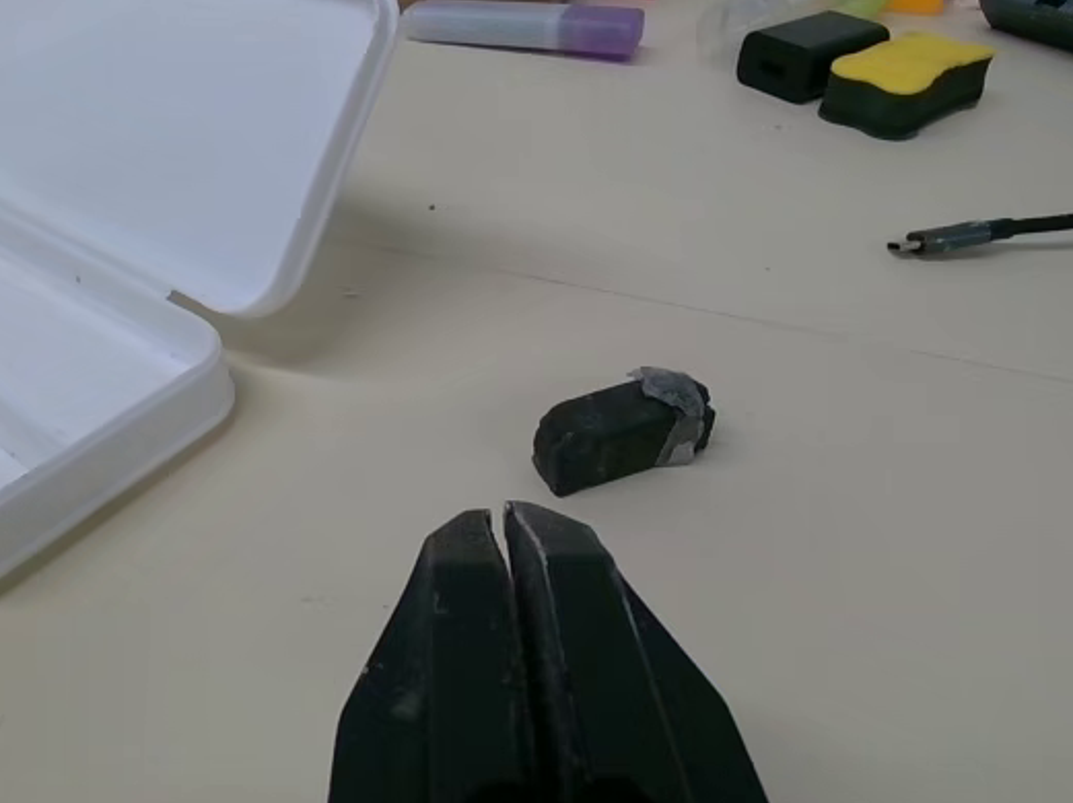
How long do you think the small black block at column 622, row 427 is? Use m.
0.042 m.
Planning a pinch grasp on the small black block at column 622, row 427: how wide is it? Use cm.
roughly 2.1 cm
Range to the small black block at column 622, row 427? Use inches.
About 7.2 in from the camera.
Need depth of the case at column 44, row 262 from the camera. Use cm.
Approximately 24.2 cm.
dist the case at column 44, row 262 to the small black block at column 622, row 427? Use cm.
My estimate is 17.7 cm.
